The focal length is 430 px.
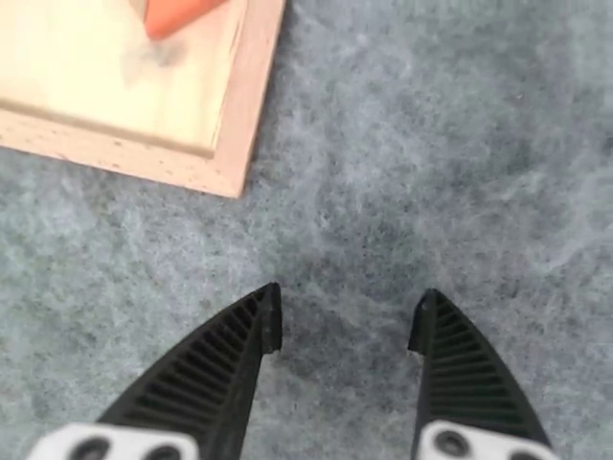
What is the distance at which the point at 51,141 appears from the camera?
0.122 m

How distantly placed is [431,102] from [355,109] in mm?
24

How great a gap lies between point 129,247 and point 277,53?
73 millimetres

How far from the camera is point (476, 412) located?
3.37 inches

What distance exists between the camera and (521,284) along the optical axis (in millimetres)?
141

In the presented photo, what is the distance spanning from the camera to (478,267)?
0.139 metres

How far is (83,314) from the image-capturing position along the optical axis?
130 mm

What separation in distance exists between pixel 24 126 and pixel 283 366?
102 mm

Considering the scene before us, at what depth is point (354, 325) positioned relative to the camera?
0.451 feet

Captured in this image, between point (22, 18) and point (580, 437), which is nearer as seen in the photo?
point (22, 18)

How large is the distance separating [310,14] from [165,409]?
0.365ft

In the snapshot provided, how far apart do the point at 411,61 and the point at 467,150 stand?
3.3 centimetres

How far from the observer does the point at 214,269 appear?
13.3 centimetres

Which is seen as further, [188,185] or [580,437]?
[580,437]

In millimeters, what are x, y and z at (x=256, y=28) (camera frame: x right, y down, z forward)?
(-13, -54, 121)

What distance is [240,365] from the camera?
0.096 m

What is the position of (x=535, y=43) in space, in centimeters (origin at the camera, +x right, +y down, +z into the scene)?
(7.2, -5.6, 13.5)

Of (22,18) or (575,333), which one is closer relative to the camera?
(22,18)

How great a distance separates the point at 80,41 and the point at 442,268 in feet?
0.412

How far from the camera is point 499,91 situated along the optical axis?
0.135 metres

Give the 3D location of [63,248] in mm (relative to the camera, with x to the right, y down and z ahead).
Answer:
(-69, 7, 127)
